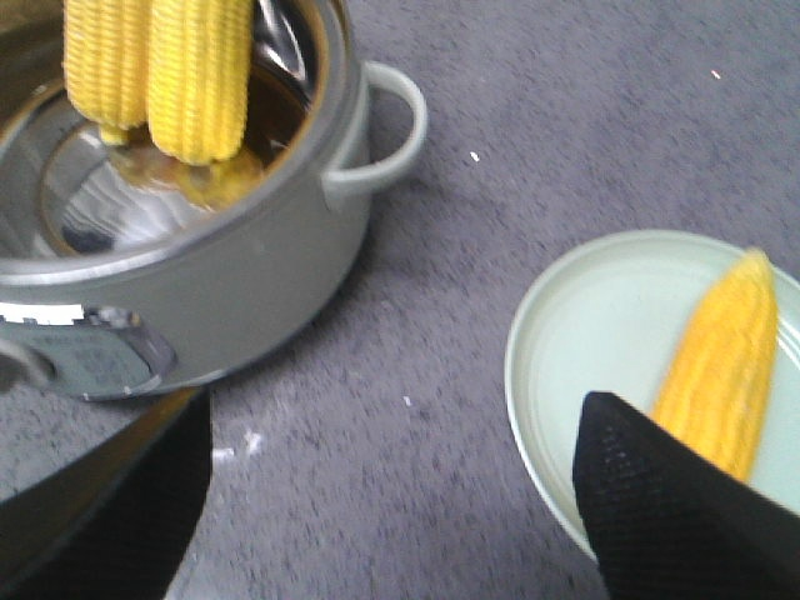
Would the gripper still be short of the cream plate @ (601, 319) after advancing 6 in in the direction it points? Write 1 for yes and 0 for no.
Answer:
1
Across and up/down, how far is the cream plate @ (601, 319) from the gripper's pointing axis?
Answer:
11.9 cm to the right; 7.9 cm down
